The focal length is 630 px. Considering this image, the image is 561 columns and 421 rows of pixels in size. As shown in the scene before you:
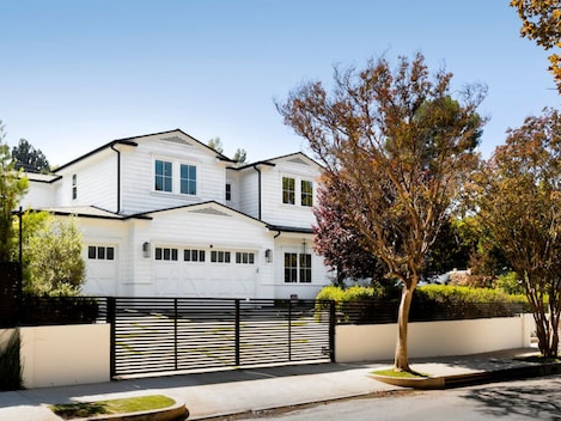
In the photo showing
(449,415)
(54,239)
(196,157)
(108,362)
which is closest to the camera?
(449,415)

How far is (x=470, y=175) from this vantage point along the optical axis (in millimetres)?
16314

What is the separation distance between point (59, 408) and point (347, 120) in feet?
26.3

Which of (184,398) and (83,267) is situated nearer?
(184,398)

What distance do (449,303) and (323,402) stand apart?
27.9 ft

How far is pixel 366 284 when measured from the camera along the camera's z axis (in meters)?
28.9

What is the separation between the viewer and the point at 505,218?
17.2 m

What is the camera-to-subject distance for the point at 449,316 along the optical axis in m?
18.4

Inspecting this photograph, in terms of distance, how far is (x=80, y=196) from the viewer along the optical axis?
89.2 ft

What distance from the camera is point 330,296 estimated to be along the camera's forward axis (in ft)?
57.2

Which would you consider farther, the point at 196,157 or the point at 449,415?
the point at 196,157

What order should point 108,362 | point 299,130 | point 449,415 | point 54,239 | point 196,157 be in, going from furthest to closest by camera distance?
point 196,157, point 54,239, point 299,130, point 108,362, point 449,415

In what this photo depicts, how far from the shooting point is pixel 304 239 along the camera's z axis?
93.4 feet

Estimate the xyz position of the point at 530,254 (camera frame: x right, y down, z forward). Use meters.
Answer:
(7.14, 1.25, 18.04)

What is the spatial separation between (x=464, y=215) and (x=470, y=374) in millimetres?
5030

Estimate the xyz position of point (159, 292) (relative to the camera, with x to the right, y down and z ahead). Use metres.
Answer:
(-4.41, 2.99, 23.14)

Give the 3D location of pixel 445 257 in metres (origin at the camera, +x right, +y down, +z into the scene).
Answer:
(5.74, 1.64, 21.97)

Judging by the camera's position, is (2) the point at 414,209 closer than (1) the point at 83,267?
Yes

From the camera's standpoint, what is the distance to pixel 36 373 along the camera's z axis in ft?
35.8

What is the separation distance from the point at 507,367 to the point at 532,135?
6.18 m

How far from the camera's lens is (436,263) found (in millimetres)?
21969

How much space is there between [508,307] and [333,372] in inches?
374

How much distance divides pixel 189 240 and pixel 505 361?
12.2 metres
